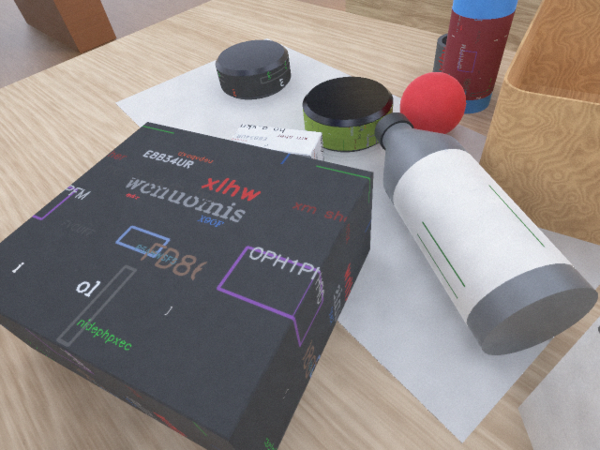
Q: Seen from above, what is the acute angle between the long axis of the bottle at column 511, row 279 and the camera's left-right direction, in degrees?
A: 76
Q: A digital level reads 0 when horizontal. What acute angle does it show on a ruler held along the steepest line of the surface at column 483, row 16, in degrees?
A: 89
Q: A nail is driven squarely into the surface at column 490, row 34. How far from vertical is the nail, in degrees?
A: 90
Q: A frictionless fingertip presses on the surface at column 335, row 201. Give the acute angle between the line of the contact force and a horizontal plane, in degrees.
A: 90
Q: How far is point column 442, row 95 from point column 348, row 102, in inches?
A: 3.2
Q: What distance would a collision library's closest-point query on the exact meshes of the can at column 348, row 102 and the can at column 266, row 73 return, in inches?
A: 2.6
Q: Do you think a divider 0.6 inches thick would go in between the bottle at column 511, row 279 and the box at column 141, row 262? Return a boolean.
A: true
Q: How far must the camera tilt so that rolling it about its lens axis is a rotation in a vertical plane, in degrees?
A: 47
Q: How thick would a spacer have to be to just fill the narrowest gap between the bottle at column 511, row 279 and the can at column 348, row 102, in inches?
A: 0.6
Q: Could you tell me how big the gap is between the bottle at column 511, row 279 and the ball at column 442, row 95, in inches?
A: 0.5
